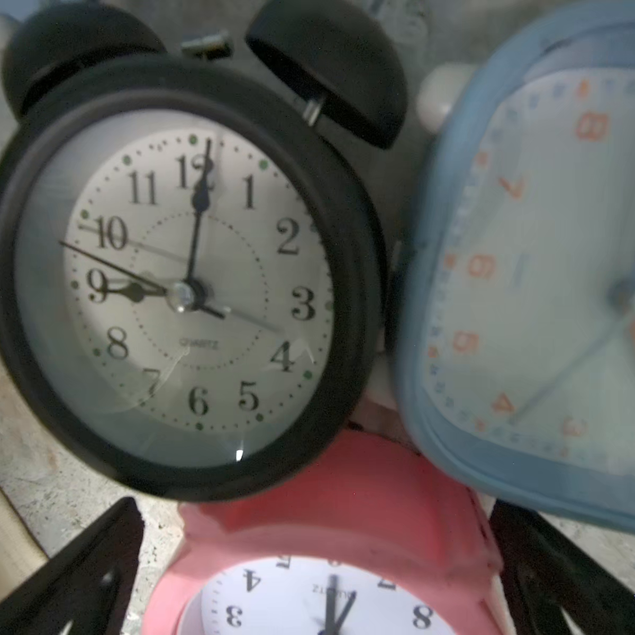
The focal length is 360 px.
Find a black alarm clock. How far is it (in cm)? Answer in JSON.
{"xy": [182, 254], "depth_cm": 7.4}
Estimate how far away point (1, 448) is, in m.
0.144
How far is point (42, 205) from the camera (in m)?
0.074
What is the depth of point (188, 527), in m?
0.086
